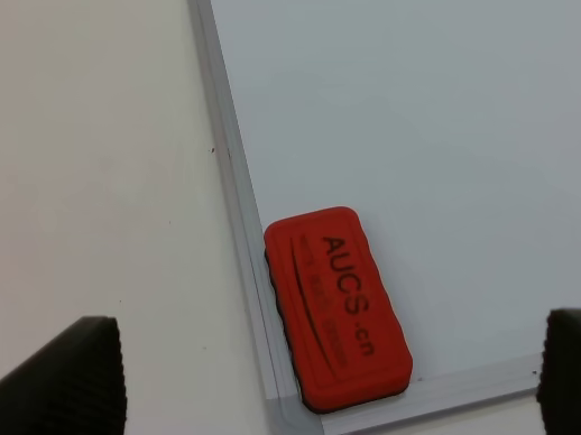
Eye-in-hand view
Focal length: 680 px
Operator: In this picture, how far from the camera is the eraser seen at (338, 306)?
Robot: It's about 35.8 centimeters away.
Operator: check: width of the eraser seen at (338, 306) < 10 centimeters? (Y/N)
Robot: Y
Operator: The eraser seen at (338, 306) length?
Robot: Best guess, 11.0 centimeters.
